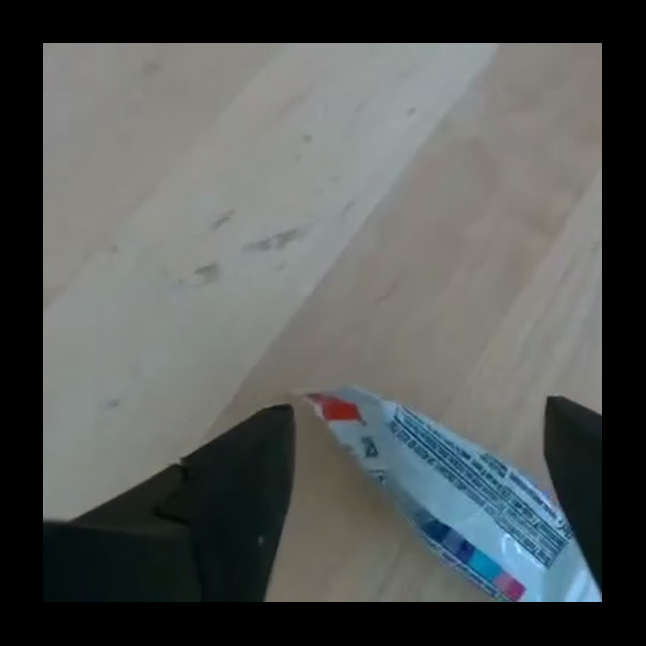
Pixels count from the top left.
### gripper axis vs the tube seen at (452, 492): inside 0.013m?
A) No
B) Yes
A

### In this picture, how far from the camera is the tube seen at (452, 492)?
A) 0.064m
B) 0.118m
B

